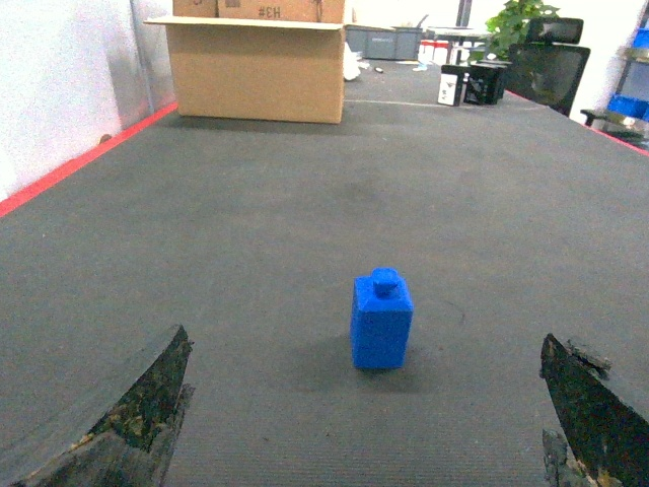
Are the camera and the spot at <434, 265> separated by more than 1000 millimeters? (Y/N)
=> N
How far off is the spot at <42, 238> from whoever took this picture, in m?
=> ~0.547 meters
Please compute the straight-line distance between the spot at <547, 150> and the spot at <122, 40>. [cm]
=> ~109.0 centimeters
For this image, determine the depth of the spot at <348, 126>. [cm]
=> ~113.7 centimeters
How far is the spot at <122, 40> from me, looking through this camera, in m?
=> ~1.006 meters
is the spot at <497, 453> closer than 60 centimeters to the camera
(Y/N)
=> Y
